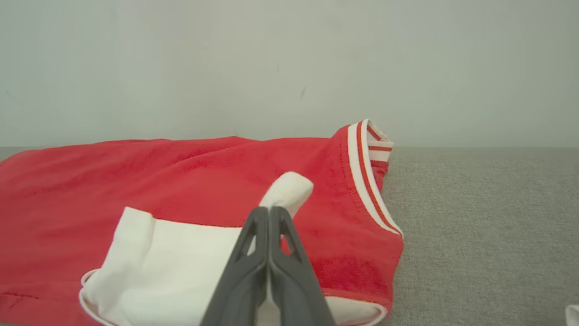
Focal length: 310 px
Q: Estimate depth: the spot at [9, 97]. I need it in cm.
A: 56.1 centimeters
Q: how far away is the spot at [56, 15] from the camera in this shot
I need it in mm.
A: 442 millimeters
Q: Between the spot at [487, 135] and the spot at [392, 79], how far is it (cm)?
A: 15.0 centimeters
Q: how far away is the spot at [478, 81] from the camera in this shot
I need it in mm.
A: 376 millimeters
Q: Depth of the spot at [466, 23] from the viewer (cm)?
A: 34.5 centimeters
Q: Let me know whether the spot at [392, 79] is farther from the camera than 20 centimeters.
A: yes
